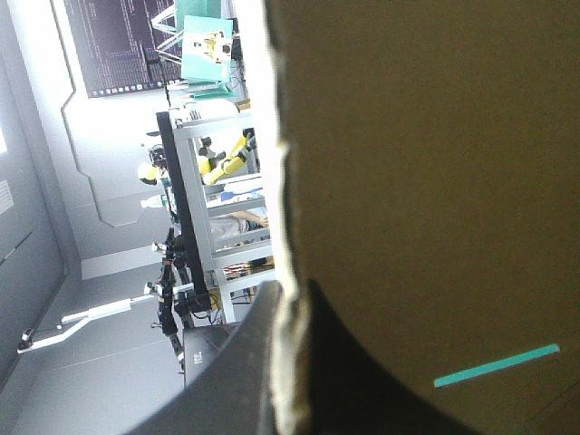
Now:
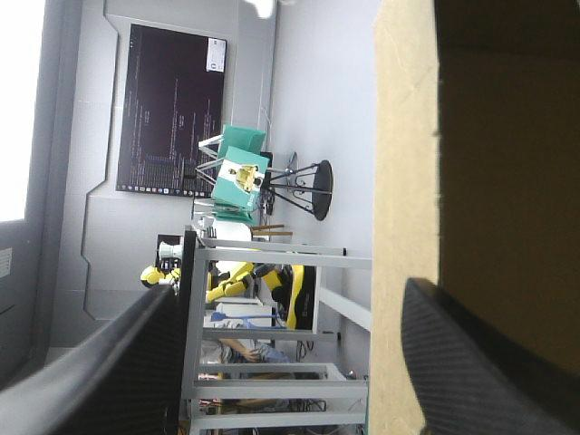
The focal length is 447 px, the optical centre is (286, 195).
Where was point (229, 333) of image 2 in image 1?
[239, 208]
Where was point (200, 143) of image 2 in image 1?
[154, 21]
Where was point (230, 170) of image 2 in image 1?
[194, 43]
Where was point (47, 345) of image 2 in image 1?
[78, 259]
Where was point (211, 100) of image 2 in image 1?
out of view
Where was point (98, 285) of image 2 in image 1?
[105, 195]
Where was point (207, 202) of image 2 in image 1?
[180, 85]
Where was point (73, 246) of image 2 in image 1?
[67, 164]
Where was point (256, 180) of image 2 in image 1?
[225, 48]
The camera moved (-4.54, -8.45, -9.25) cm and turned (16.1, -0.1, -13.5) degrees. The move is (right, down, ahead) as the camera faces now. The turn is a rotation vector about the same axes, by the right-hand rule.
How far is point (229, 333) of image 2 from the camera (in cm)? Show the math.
Same point in image 1: (239, 208)
Lens distortion: small
Without the rotation = (239, 208) rotated by (-16.1, 0.1, 13.5) degrees = (221, 325)
Disparity in x = 221 - 229 = -8 px, too small to triangulate
Depth by eye ≈ 306.5 cm
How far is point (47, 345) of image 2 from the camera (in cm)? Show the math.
Same point in image 1: (78, 259)
Lens distortion: small
Without the rotation = (78, 259) rotated by (-16.1, 0.1, 13.5) degrees = (40, 339)
Disparity in x = 40 - 47 = -7 px, too small to triangulate
Depth by eye ≈ 556.4 cm
